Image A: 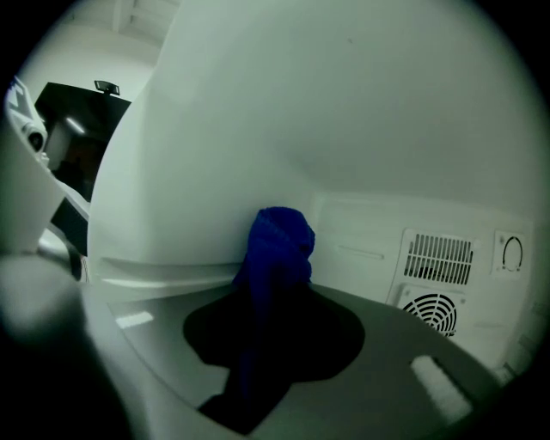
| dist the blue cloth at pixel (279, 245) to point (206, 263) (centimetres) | 5 |
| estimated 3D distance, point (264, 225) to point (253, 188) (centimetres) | 3 |
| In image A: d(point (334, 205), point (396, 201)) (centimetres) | 8 |
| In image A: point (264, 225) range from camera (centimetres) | 9 |
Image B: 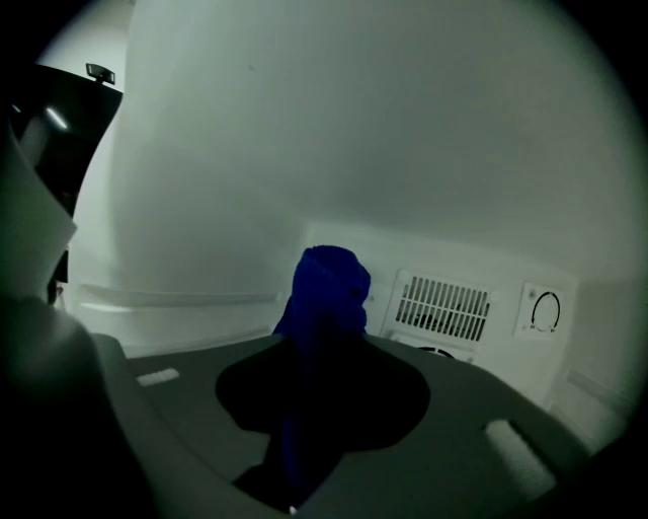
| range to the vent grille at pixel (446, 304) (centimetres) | 12 |
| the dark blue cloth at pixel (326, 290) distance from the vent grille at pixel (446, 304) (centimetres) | 12 |
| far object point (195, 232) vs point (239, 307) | point (239, 307) |
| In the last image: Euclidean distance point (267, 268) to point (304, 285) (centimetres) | 9 |
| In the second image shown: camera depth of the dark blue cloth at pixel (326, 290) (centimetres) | 8 |
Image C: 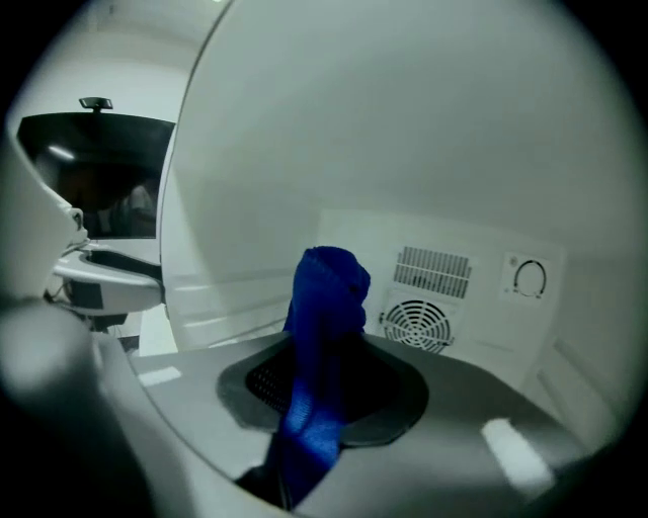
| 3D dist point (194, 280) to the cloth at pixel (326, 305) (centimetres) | 13 |
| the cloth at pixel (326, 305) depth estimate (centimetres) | 9 |
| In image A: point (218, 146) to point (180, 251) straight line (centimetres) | 7 |
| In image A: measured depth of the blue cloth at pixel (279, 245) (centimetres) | 9 |
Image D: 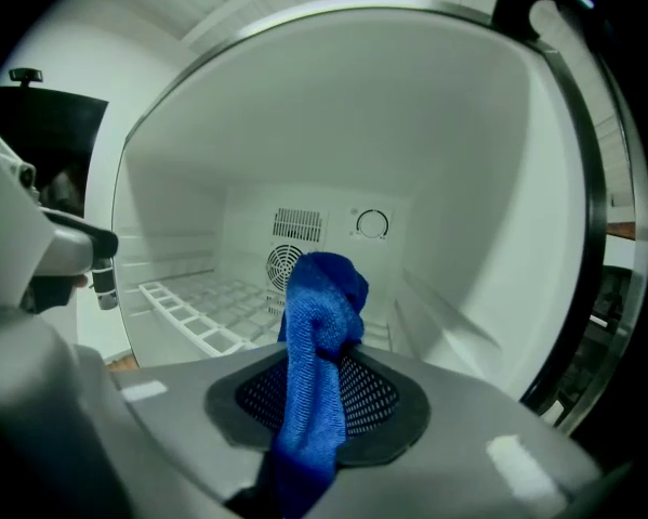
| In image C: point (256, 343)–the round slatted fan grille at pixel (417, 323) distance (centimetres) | 17 |
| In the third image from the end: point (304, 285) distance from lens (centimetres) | 8 |
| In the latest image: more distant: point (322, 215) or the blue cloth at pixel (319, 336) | point (322, 215) |
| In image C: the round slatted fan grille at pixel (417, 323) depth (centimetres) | 16 |
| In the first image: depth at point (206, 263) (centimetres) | 8 |
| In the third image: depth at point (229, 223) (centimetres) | 14 |
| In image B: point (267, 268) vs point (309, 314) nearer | point (309, 314) |
